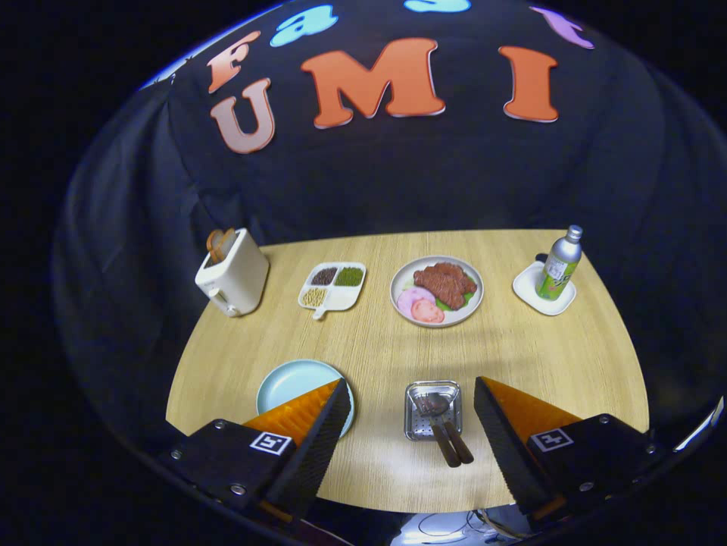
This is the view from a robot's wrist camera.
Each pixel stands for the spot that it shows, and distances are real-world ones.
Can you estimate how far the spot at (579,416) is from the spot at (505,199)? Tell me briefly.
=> Somewhere around 66.6 cm.
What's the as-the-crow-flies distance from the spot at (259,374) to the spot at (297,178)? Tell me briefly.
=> Just about 65.8 cm.
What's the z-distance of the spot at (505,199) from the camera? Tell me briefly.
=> Roughly 61.3 cm.
